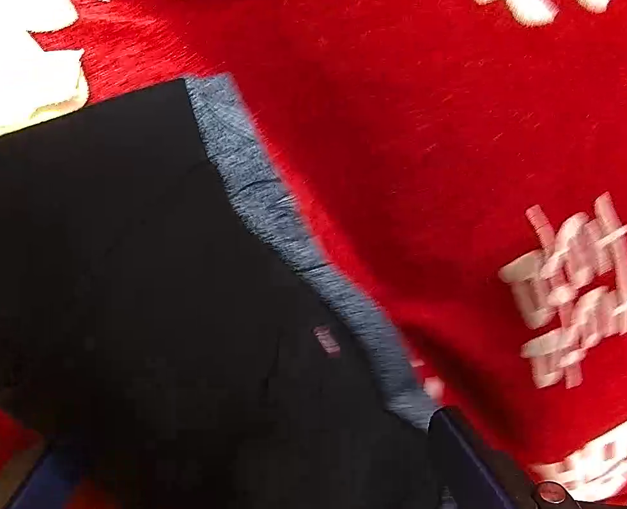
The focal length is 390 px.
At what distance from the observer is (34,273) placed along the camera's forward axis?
120 millimetres

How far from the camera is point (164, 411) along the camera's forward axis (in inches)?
5.72

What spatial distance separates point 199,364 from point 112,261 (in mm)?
59

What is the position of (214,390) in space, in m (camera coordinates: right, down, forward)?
(-0.043, 0.060, 0.165)

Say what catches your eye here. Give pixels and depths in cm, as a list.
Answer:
- pants (143, 304): 15.3 cm

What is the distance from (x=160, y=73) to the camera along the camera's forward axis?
0.218 meters

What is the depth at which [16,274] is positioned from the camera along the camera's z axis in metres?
0.114

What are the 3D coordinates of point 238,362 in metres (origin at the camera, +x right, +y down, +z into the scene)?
(-0.035, 0.051, 0.179)

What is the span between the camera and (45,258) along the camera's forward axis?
12.4 centimetres

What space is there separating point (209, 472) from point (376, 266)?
0.179 m

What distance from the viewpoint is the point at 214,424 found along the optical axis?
6.30 inches

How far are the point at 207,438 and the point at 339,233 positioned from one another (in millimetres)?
161

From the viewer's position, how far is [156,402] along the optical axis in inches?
5.67

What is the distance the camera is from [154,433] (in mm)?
139
